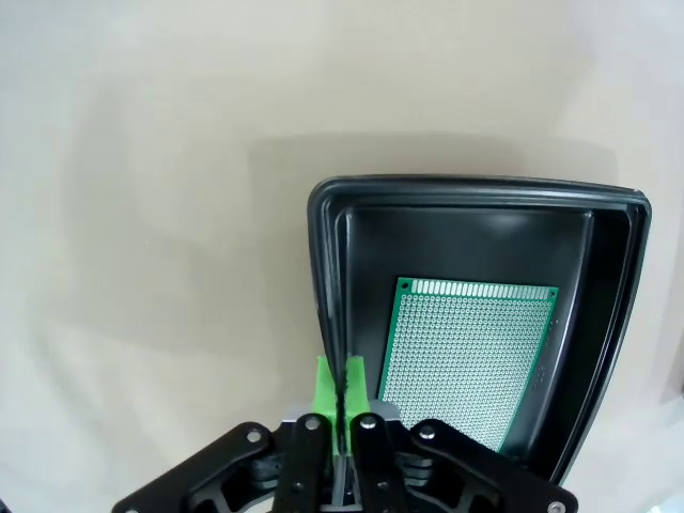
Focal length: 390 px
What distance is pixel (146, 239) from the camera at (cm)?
Its depth is about 14.6 cm.

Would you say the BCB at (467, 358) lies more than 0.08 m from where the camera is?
yes

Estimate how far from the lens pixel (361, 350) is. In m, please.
It's roughly 0.155 m from the lens.

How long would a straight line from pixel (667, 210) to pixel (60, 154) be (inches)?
roughly 12.0 in

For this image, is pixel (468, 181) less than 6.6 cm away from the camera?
no

